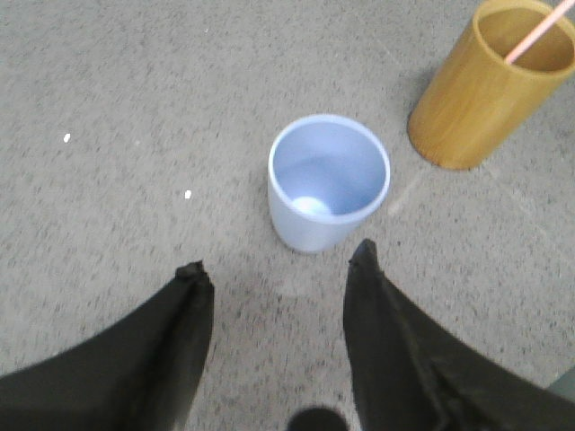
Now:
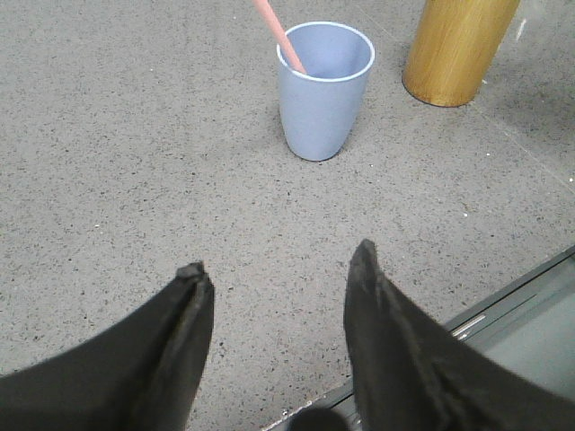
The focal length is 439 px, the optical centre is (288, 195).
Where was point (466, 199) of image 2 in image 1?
[478, 304]
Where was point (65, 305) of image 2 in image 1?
out of view
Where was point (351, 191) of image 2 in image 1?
hidden
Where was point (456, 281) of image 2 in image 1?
hidden
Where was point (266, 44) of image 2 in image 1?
[247, 75]
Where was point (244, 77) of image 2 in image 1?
[222, 127]
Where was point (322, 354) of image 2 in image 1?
out of view
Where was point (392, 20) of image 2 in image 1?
[395, 35]
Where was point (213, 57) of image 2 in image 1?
[182, 96]
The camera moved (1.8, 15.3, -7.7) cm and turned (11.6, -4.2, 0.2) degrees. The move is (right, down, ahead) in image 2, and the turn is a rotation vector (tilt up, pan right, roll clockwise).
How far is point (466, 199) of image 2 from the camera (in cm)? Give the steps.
Same point in image 1: (478, 304)
Lens distortion: small
Corrected for the turn = (478, 304) rotated by (-11.6, 4.2, -0.2) degrees = (535, 410)
Disparity in y = 410 − 199 = 211 px
Pixels from centre = 410 − 195 = 215 px
Depth = (focal length × move down − pixels from centre × move ahead) / disparity = (439 × 15.3 − 215 × (-7.7)) / 211 = (6716.7 − (-1655.5)) / 211 = 8372.2 / 211 = 39.7 cm
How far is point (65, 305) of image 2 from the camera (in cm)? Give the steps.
Same point in image 1: out of view, so can't triangulate
Estimated depth ≈ 32.5 cm
